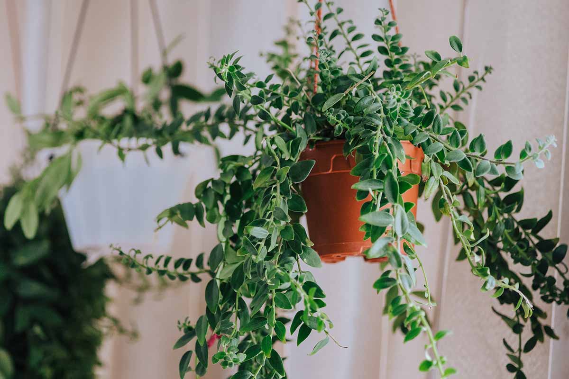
The terracotta colored plastic pot at (341, 200) vs the hanging plant at (108, 130), which is nearer the lens? Format: JSON
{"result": "terracotta colored plastic pot"}
Give me the width of the terracotta colored plastic pot at (341, 200), please. (Unit: cm) A rough figure will do. Format: JSON
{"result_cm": 14}
What depth does the camera see the plant stem at (463, 91) at (cm)? A rough figure will do. Format: JSON
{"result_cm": 94}
